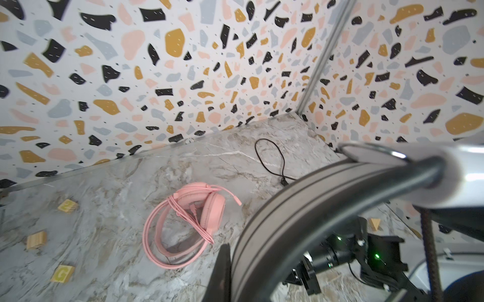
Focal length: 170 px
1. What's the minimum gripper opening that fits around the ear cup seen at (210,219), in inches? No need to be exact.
2
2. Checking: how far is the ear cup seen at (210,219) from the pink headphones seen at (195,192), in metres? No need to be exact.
0.08
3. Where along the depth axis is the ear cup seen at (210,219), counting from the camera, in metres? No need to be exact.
0.44
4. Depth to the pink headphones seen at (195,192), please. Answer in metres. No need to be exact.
0.46
